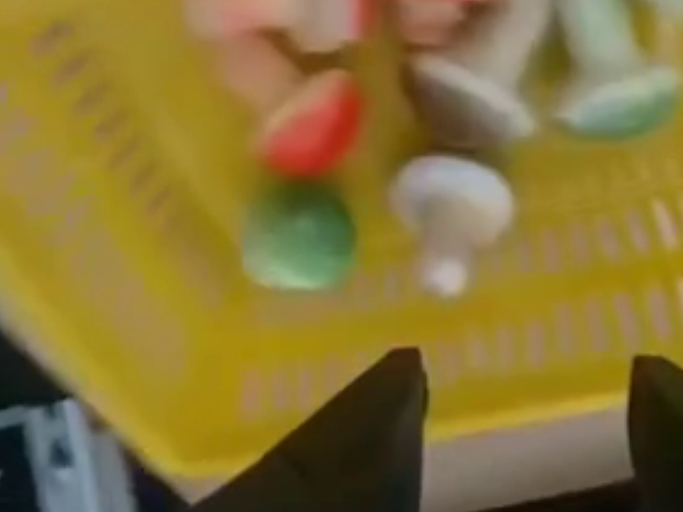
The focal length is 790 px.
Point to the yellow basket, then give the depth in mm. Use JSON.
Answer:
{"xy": [386, 171], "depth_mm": 194}

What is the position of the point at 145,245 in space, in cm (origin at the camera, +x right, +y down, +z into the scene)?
(-4.3, -0.3, 18.8)

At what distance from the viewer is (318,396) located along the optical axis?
0.193m

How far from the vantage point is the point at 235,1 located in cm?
15.1

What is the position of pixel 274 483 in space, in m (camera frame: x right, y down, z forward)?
(-0.005, 0.019, 0.069)

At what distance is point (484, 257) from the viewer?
0.655 feet

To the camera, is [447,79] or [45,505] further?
[45,505]

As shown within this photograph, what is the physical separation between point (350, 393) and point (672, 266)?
0.373 feet

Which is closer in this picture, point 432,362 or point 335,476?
point 335,476

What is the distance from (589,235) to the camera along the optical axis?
19.0 cm

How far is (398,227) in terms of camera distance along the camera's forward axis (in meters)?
0.199

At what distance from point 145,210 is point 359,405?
11.6 centimetres

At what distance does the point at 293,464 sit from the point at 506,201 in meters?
0.117

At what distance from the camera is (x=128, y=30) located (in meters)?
0.178

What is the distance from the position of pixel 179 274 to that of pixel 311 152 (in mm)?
51

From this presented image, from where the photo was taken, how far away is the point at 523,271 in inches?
7.58

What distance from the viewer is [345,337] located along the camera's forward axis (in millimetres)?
200

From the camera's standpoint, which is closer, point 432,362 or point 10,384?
point 432,362
